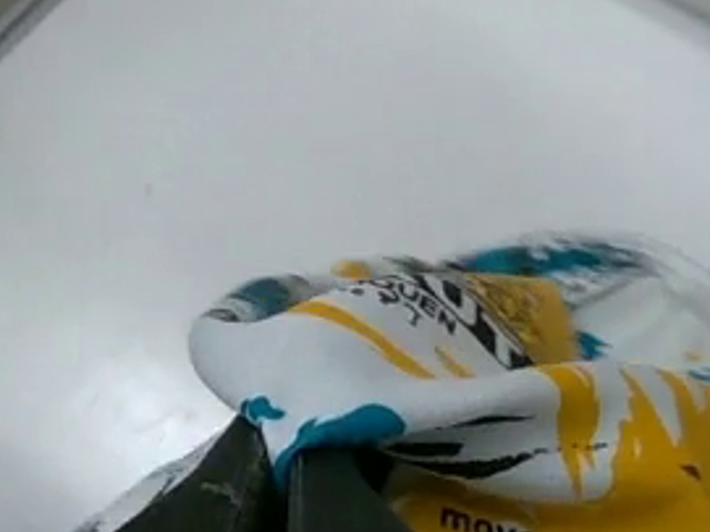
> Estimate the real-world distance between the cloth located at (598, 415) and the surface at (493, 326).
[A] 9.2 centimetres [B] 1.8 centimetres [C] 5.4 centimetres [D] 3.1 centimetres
B
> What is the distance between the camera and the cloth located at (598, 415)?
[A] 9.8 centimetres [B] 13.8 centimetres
B
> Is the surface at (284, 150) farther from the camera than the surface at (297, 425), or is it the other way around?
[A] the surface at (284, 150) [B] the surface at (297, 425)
A
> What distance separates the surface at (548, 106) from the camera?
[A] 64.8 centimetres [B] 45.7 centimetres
A
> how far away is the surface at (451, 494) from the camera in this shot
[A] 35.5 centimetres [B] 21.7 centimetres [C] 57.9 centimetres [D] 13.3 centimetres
D
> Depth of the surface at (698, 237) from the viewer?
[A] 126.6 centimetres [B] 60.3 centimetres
B
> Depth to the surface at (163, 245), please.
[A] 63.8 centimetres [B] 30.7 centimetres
A
